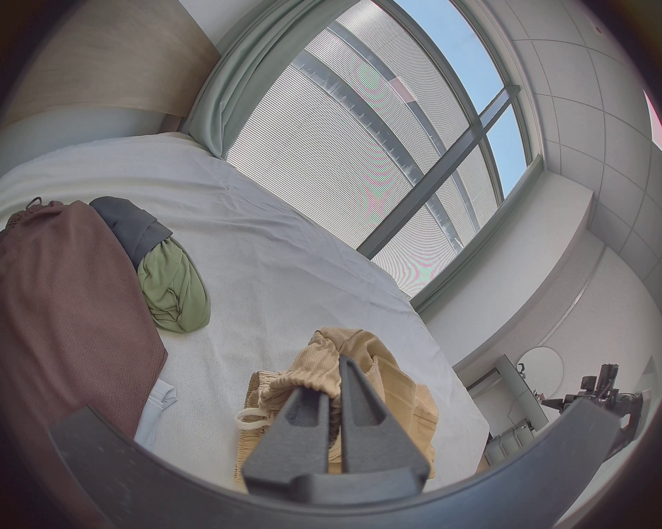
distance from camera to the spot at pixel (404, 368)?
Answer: Somewhere near 0.507 meters.
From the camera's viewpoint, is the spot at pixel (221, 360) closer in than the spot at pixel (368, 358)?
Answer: no
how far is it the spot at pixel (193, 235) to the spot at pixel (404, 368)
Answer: About 0.688 meters apart.
